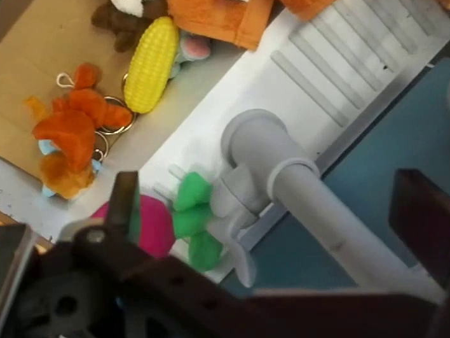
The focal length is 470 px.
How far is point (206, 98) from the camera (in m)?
0.332
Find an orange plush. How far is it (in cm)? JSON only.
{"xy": [74, 126], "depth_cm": 35.9}
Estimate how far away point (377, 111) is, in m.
0.356
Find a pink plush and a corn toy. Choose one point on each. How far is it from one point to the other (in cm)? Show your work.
Pink plush: at (157, 226), depth ≈ 32.1 cm
Corn toy: at (152, 66), depth ≈ 36.9 cm
Offset across the image ≈ 11.8 cm
Depth offset = 36.9 - 32.1 = 4.8 cm
Total distance = sqrt(offset across the image^2 + depth offset^2) = sqrt(11.8^2 + 4.8^2) = 12.7 cm
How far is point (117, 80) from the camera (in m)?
0.401
